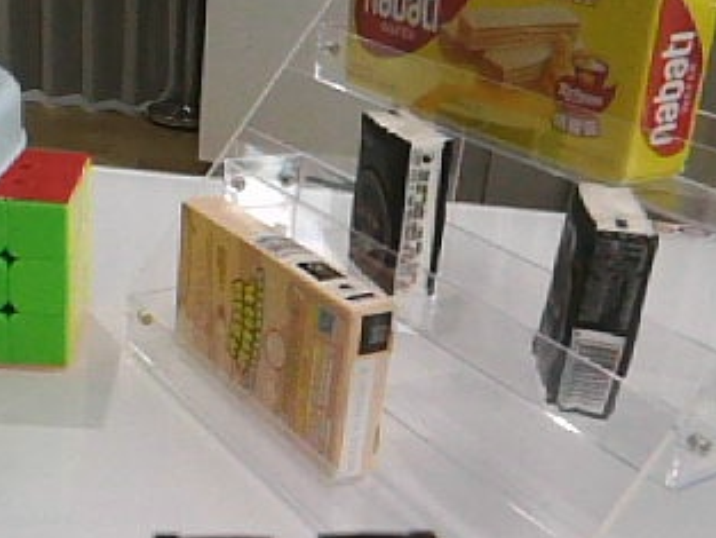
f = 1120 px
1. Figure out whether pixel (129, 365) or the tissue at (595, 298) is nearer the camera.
tissue at (595, 298)
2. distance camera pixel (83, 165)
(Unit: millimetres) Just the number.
595
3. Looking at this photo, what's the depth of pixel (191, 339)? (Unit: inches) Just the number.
22.9
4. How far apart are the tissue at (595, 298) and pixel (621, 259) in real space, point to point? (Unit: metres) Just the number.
0.017
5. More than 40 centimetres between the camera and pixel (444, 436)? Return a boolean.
true
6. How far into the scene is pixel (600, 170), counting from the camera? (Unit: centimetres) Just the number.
47.2
